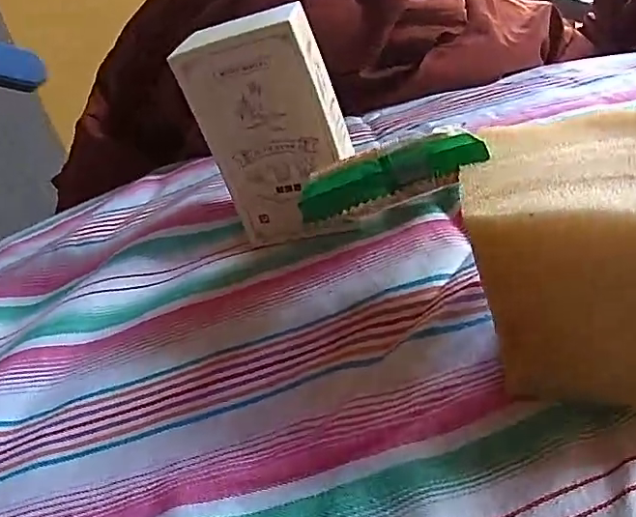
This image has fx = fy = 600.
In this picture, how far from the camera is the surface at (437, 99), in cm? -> About 37 cm.
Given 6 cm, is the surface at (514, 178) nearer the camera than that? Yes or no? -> No.
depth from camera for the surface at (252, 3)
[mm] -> Roughly 334 mm.
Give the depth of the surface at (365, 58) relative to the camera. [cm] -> Approximately 36 cm.
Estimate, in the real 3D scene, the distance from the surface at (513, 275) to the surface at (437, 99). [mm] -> 263 mm or so.
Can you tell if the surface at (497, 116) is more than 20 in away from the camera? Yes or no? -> No.
